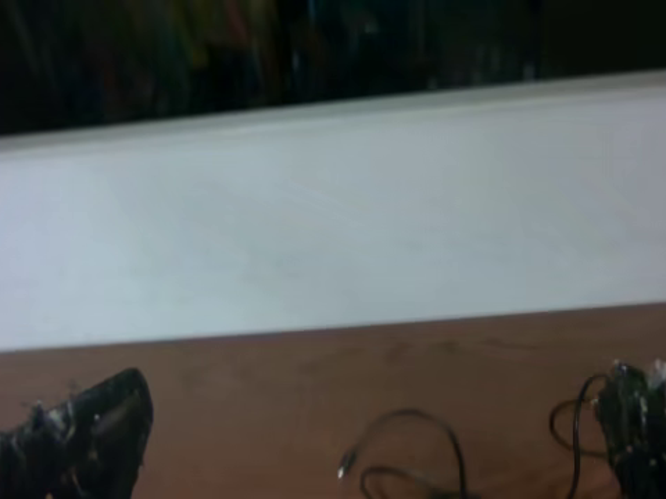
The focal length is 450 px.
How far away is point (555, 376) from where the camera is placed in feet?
2.064

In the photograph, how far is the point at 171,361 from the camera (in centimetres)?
79.3

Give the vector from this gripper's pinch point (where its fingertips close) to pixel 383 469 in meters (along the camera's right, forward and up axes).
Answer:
(0.055, 0.444, -0.231)

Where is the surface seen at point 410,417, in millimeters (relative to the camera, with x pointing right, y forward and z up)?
(106, 605, -229)

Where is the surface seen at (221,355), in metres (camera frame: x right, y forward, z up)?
(-0.189, 0.786, -0.182)

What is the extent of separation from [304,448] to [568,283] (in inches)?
20.16

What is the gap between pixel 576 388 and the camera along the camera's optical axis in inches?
23.67

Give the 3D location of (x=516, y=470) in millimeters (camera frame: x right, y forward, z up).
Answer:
(215, 507, -258)

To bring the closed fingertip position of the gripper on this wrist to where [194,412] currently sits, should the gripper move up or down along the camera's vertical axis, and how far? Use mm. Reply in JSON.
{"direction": "down", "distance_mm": 204}

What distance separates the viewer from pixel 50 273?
0.802 metres

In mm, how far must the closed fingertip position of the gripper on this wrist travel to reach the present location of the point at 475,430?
545

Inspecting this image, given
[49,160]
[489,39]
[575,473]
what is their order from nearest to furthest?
[575,473]
[489,39]
[49,160]

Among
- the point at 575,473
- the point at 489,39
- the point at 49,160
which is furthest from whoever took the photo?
the point at 49,160

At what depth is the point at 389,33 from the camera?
666mm

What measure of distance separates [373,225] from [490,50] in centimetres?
31.9

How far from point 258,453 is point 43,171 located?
53.9 cm

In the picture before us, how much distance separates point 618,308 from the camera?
750 mm

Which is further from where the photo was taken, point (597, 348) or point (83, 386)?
point (83, 386)

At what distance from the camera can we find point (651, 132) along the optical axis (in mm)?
634

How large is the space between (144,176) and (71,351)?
385mm

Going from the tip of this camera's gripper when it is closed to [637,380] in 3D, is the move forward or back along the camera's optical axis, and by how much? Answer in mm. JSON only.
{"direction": "back", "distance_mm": 18}

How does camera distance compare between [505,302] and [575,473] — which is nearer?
[575,473]

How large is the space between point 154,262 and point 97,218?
0.111 metres

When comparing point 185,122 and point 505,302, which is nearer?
point 185,122

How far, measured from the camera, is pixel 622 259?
2.369 feet

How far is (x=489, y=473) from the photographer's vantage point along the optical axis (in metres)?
0.510

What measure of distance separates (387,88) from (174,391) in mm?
581
